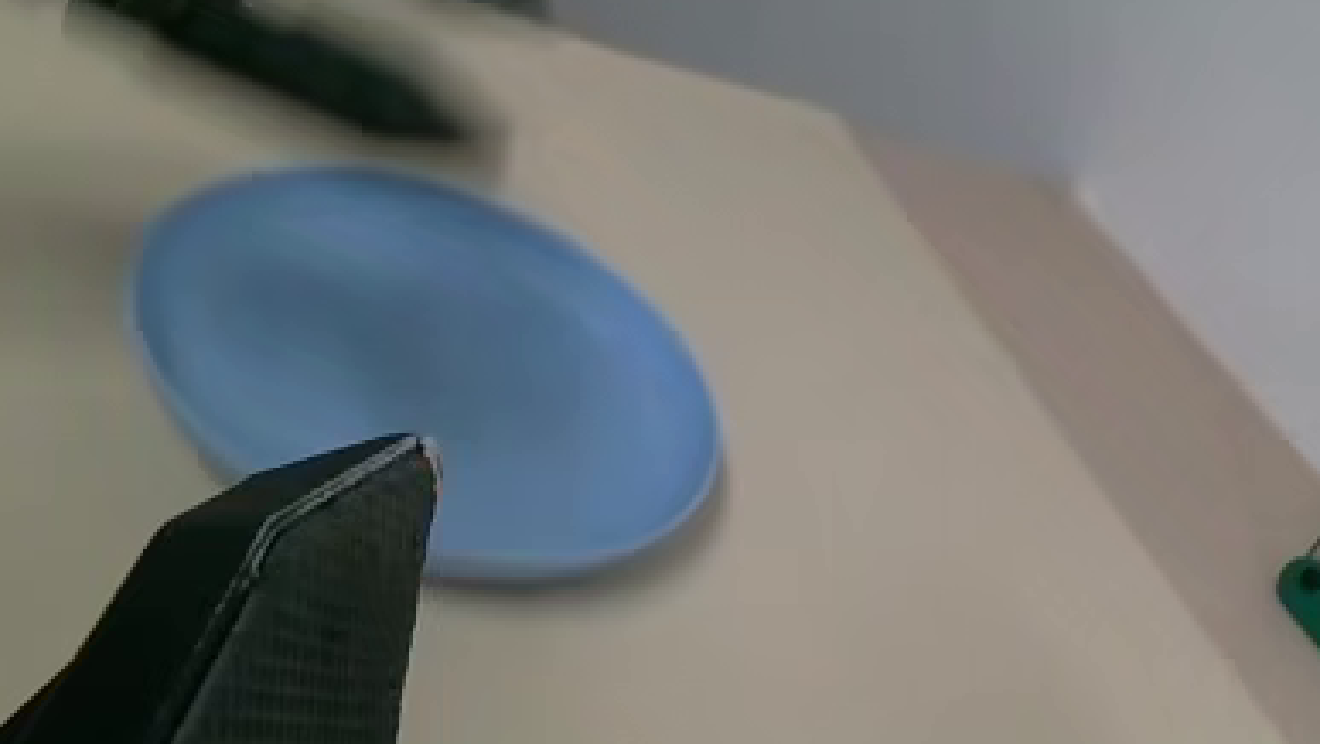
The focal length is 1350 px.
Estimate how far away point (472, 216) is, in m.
0.506
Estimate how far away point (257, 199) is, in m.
0.451
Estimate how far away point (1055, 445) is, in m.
0.633
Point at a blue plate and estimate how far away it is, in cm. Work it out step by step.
Location: (315, 308)
Endpoints: (147, 235), (700, 502)
Span in pixels = √((700 - 147)² + (502 - 235)²) = 614 px
Physical span ≈ 19.2 cm
Depth = focal length × physical span / span in pixels = 1350 × 19.2 / 614 = 42.2 cm
